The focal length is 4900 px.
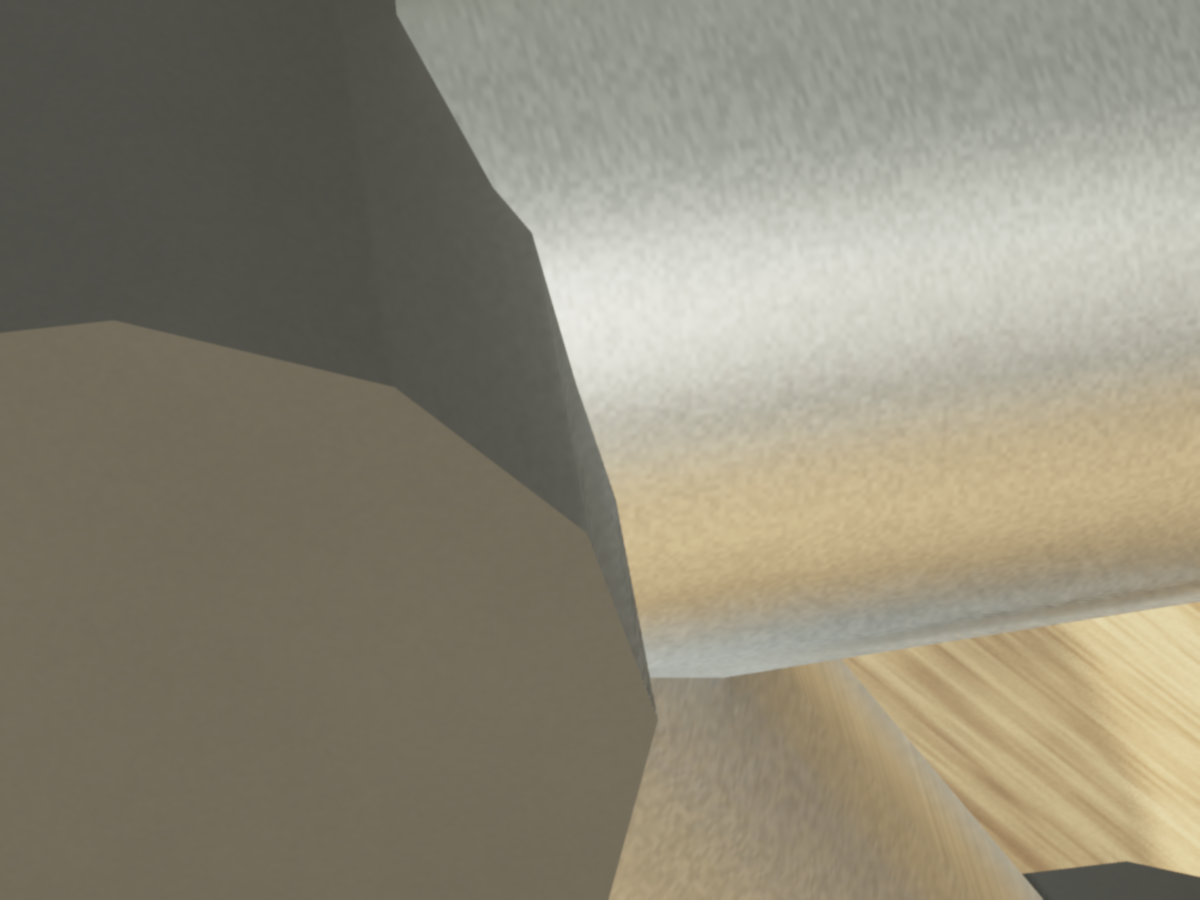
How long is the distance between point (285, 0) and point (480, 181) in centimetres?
2.2

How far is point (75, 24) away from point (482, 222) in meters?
0.038

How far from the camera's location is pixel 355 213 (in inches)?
15.03

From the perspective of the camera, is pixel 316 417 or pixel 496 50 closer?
pixel 316 417

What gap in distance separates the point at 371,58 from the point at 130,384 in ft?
0.160

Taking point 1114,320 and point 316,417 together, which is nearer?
point 316,417

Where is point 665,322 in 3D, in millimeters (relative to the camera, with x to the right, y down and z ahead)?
(5, -11, 411)

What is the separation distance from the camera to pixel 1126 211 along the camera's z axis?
424 mm

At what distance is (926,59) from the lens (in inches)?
16.58

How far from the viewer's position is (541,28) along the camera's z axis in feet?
1.357

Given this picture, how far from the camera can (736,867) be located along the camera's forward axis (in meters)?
0.452

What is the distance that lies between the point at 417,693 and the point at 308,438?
0.097 ft

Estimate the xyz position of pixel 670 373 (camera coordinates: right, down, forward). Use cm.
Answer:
(0.6, -0.6, 41.1)

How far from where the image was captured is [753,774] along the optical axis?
17.88 inches

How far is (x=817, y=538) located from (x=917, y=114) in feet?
0.124

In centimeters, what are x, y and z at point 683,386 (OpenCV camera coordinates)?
(0.7, -0.5, 41.2)

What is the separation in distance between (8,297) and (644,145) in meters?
0.070

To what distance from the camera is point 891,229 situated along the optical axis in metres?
0.417

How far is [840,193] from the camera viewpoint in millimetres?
416

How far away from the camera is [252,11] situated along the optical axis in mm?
396
